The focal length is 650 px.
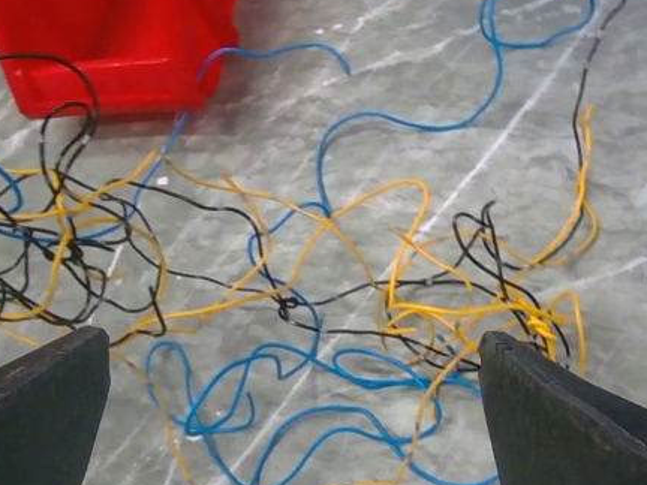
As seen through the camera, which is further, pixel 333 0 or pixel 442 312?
pixel 333 0

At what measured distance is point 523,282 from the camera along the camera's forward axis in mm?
283

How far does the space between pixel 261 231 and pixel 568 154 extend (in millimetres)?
152

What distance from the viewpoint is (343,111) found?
345mm

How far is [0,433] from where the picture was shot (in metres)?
0.098

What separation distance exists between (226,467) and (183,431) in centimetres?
2.9

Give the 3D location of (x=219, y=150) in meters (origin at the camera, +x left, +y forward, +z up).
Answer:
(0.058, 0.361, 0.051)

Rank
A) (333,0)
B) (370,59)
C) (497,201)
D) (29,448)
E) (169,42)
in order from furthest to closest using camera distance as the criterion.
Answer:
(333,0) → (370,59) → (169,42) → (497,201) → (29,448)

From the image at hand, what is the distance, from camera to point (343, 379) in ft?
0.958

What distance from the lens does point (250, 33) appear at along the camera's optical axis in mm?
385

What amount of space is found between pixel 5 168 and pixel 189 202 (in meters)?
0.141

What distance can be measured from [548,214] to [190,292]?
7.01 inches

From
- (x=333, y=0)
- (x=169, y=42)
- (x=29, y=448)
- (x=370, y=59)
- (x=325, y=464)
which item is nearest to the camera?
(x=29, y=448)

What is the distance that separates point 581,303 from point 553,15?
0.149 m

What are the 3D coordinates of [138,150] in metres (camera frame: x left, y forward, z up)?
(0.108, 0.379, 0.054)

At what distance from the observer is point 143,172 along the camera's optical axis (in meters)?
0.372

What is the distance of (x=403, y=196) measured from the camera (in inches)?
12.43

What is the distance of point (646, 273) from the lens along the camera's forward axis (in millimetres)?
269

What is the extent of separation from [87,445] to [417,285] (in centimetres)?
19.0

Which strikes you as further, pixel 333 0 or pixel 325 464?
pixel 333 0

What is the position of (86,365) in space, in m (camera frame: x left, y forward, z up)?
(0.049, 0.133, -0.026)

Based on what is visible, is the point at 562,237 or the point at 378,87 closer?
the point at 562,237

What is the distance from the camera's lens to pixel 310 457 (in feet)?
0.931
